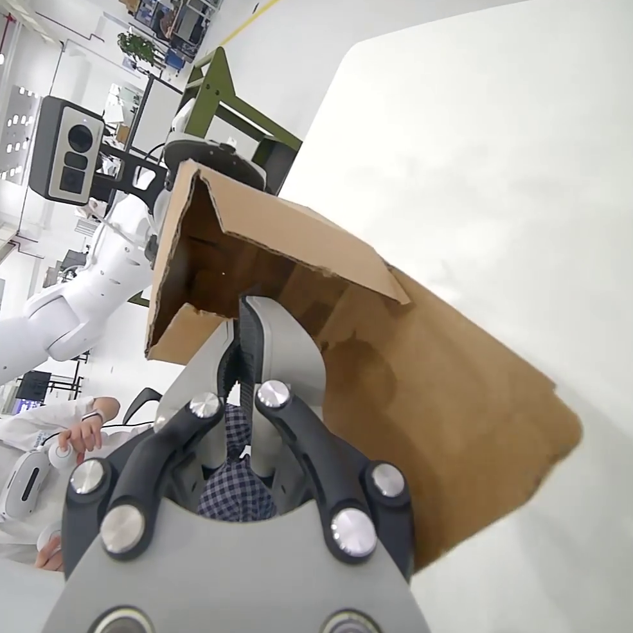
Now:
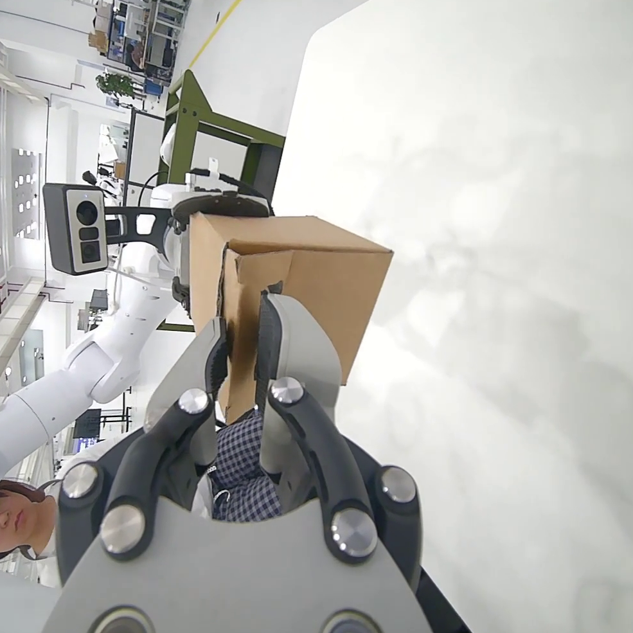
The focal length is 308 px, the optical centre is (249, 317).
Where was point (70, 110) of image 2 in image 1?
[83, 61]
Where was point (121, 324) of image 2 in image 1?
[94, 282]
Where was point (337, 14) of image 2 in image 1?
[372, 35]
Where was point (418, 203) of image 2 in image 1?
[421, 228]
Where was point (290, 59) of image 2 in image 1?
[318, 67]
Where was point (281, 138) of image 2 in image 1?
[298, 141]
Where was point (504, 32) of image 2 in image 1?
[536, 86]
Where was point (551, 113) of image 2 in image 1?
[564, 170]
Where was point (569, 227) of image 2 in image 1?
[558, 279]
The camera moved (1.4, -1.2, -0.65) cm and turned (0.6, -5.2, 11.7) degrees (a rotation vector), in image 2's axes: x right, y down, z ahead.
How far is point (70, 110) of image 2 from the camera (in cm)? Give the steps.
Same point in image 1: (83, 61)
Lens distortion: too large to triangulate
Depth ≈ 478.4 cm
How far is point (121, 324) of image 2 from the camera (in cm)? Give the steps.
Same point in image 1: (94, 282)
Lens distortion: small
Corrected for the turn = (94, 282) rotated by (-0.6, 5.2, -11.7) degrees = (124, 315)
Shift in y = 315 - 324 = -9 px, too small to triangulate
Depth ≈ 44.3 cm
